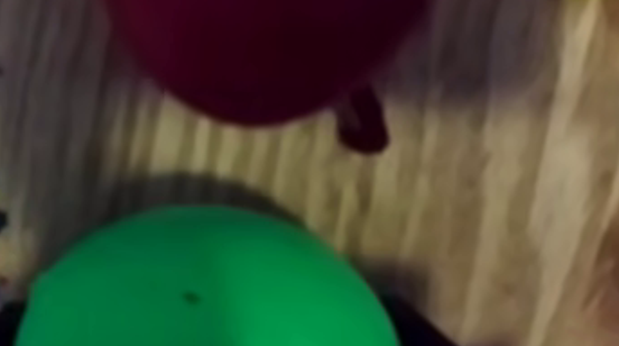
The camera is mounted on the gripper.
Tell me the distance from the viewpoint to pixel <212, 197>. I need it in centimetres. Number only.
13.8
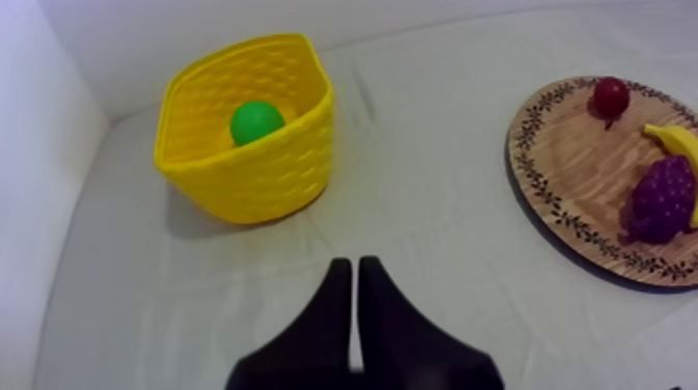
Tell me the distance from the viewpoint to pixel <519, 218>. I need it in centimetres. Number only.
37.6
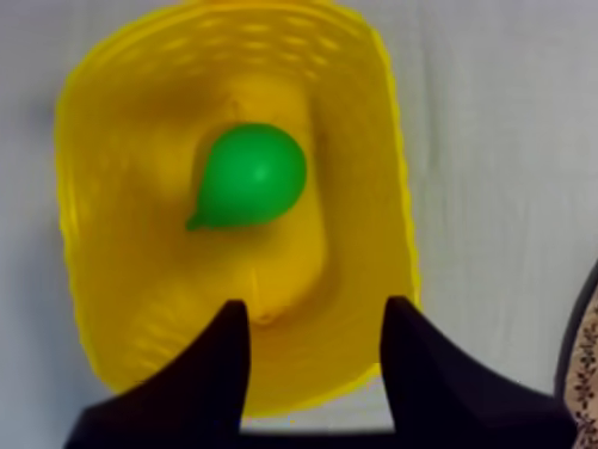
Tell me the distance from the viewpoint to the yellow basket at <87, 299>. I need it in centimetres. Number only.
24.5
